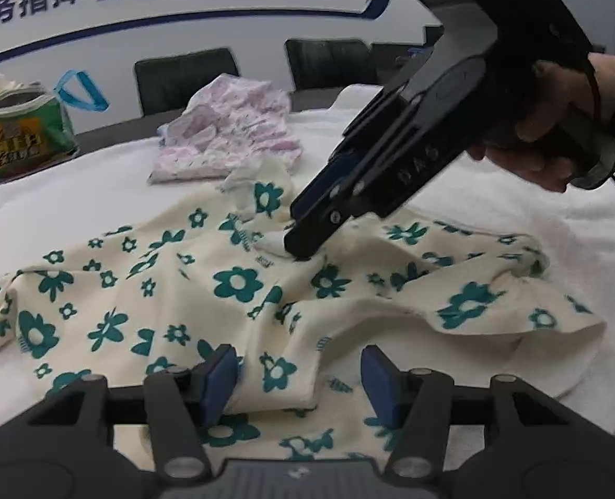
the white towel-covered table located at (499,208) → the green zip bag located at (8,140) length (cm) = 74
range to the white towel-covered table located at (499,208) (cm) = 32
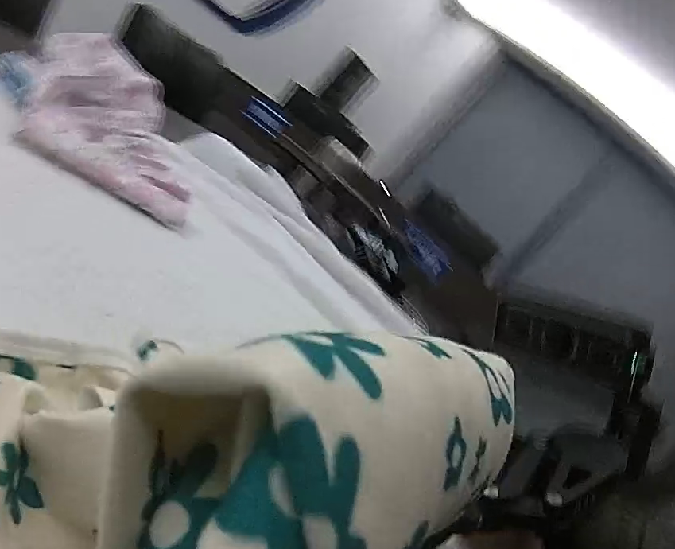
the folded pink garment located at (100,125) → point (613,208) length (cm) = 444
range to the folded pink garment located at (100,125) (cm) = 51
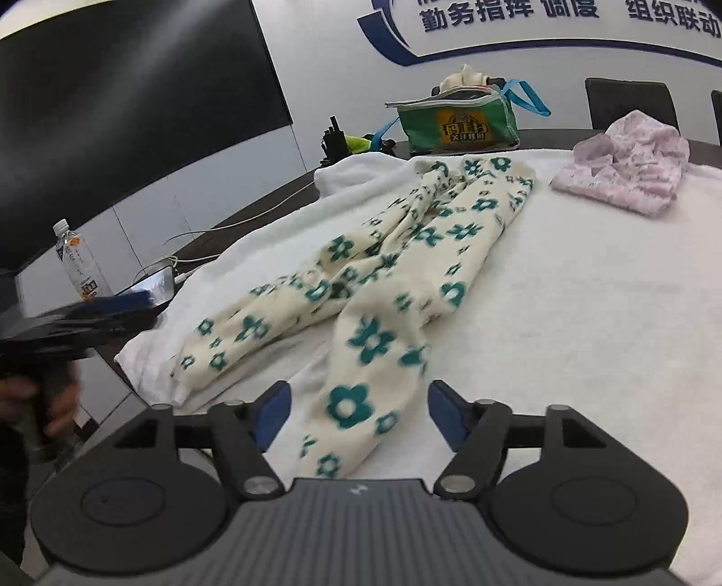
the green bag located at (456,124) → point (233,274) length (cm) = 59
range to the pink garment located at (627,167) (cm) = 32
